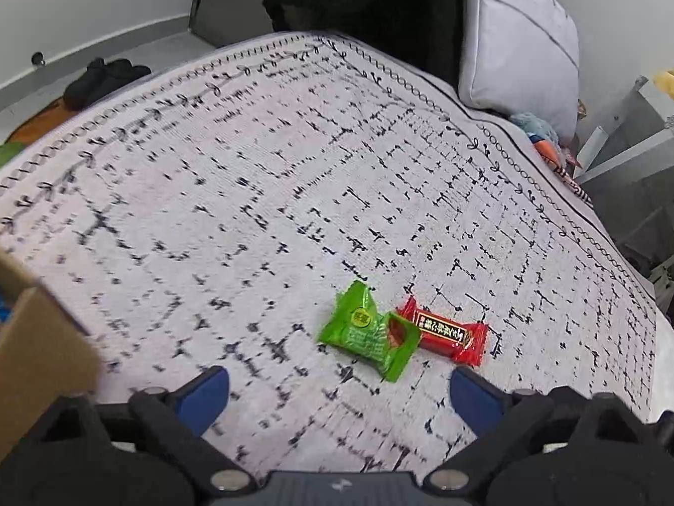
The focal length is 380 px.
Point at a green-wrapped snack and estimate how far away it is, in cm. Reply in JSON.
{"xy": [369, 331], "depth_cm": 21.9}
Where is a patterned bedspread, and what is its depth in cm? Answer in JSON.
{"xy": [244, 188], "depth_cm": 26.7}
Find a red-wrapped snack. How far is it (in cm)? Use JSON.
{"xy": [444, 331], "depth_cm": 25.0}
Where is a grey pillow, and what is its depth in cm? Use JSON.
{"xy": [515, 32], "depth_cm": 39.1}
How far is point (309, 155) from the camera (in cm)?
30.3
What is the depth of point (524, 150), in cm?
41.5
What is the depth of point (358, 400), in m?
0.221
